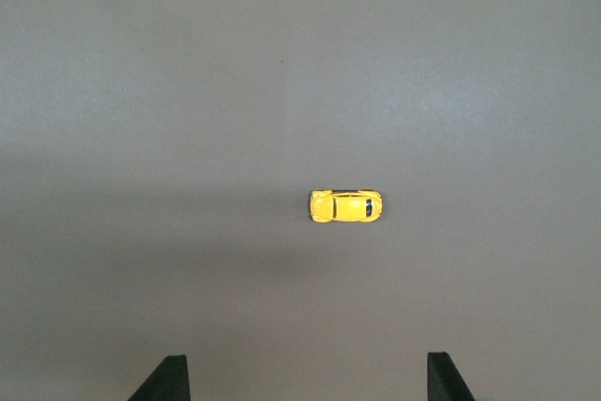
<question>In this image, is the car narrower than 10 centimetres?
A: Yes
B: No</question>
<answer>A: Yes</answer>
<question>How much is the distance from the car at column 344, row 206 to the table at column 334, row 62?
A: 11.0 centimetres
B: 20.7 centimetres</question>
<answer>B: 20.7 centimetres</answer>
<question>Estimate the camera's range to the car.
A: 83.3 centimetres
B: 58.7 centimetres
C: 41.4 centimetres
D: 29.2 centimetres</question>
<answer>B: 58.7 centimetres</answer>
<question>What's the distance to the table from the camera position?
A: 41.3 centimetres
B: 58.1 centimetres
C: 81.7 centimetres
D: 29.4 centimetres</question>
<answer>B: 58.1 centimetres</answer>
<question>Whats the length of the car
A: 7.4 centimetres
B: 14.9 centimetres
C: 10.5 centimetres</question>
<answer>C: 10.5 centimetres</answer>
